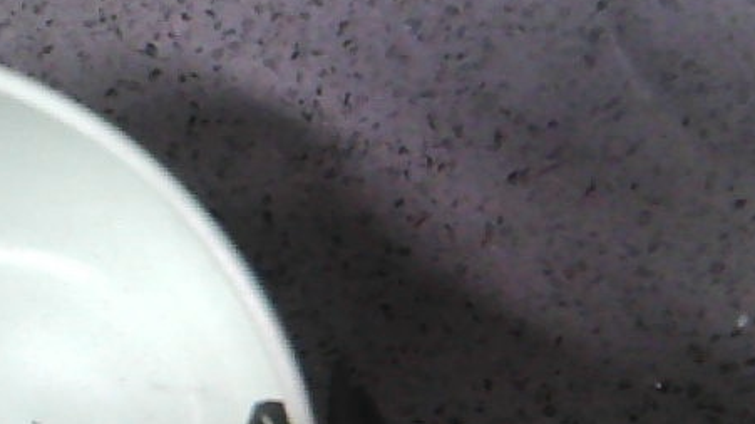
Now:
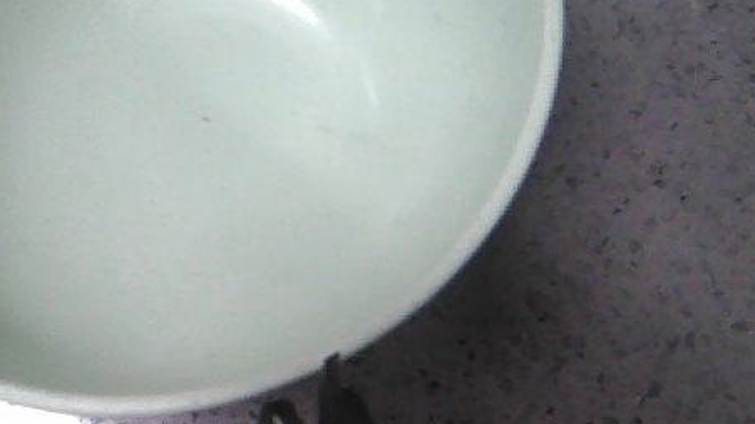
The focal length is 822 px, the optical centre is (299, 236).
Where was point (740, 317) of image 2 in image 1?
out of view
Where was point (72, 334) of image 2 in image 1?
out of view
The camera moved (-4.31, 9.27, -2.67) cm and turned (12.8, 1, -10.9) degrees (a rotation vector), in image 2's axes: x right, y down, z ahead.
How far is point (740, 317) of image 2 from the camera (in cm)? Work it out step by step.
Match in image 1: out of view, so can't triangulate
Estimated depth ≈ 17.5 cm
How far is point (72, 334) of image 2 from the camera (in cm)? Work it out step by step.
Match in image 1: out of view, so can't triangulate
Estimated depth ≈ 16.1 cm
